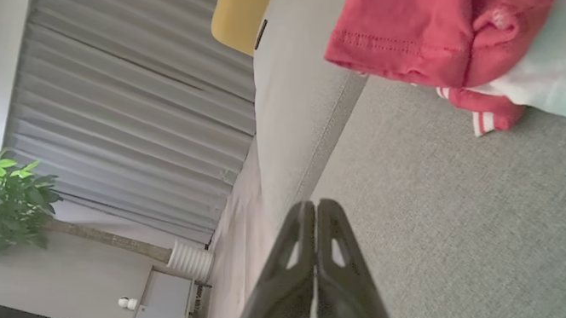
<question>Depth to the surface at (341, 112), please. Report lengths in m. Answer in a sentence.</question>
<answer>The z-distance from the camera to the surface at (341, 112) is 0.649 meters.</answer>
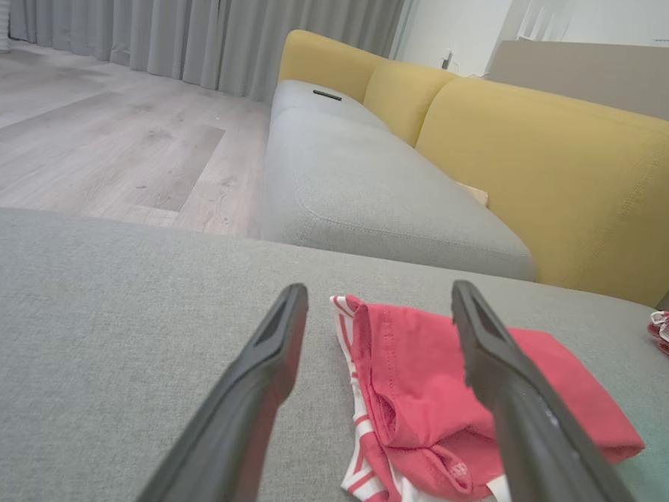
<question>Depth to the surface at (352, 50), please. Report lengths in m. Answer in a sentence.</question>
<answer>The z-distance from the camera to the surface at (352, 50) is 2.704 meters.</answer>
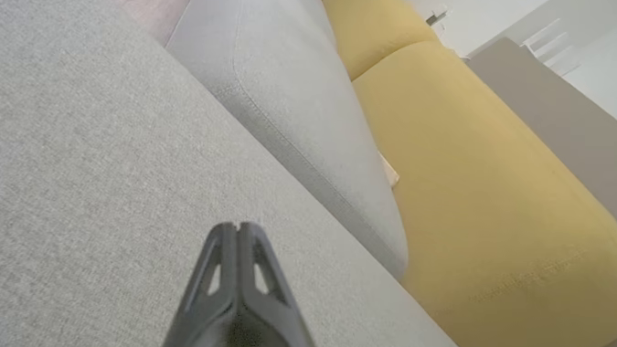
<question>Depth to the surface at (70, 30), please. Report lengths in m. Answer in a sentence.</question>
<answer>The z-distance from the camera to the surface at (70, 30) is 0.281 meters.</answer>
